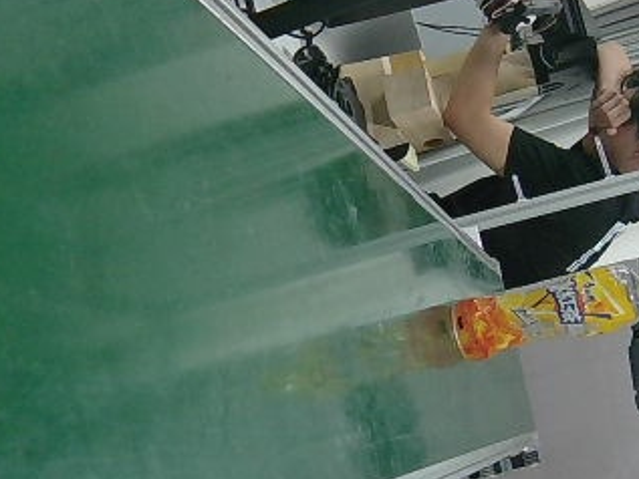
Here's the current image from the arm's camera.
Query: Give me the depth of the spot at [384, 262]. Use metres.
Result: 0.711 m
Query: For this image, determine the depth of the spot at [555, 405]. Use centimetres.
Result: 165.0 cm
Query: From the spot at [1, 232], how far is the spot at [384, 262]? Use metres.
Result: 0.471 m
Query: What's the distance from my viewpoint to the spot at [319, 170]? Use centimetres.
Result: 60.0 cm
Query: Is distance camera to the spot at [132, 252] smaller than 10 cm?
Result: Nope
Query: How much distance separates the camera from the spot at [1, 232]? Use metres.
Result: 0.260 m
